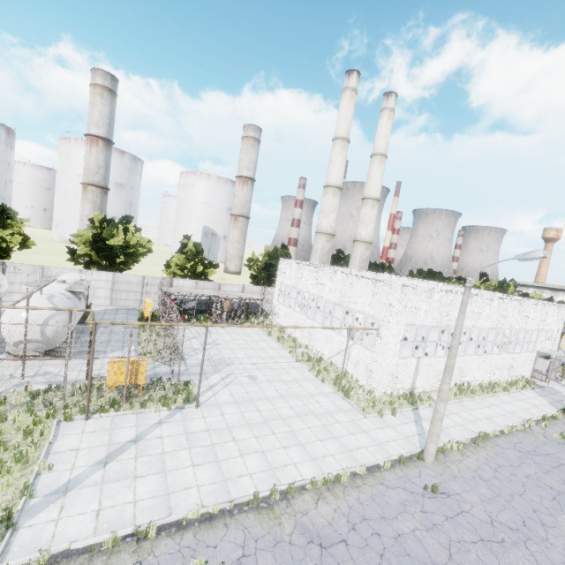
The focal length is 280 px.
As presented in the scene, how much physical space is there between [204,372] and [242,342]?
23.8 ft

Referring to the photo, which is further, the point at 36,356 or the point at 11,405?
the point at 36,356

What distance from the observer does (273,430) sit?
14.0 metres

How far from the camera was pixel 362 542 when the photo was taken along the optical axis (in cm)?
908

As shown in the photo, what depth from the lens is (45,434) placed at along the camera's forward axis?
11344mm

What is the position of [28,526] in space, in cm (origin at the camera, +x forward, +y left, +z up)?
(799, 718, -690)

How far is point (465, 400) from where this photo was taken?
2112 centimetres

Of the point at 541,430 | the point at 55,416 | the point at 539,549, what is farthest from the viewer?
the point at 541,430

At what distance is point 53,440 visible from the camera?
11.2 metres

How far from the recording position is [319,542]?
28.9ft

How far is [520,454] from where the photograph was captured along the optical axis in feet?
50.5

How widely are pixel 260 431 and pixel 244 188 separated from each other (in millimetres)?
74822

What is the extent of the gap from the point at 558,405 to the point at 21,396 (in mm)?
36008

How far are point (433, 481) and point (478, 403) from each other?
11.8 metres

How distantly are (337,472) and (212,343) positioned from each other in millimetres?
15548

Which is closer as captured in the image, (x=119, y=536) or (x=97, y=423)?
(x=119, y=536)

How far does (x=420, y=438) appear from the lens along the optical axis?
1537 cm

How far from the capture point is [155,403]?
579 inches

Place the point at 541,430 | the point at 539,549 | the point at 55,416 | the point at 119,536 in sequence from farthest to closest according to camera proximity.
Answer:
the point at 541,430 → the point at 55,416 → the point at 539,549 → the point at 119,536

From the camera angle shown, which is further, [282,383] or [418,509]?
[282,383]

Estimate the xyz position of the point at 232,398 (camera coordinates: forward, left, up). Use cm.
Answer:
(1630, 288, -670)

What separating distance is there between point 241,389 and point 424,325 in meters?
13.6

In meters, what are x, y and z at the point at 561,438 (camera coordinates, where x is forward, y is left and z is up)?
(17.61, -17.36, -9.71)
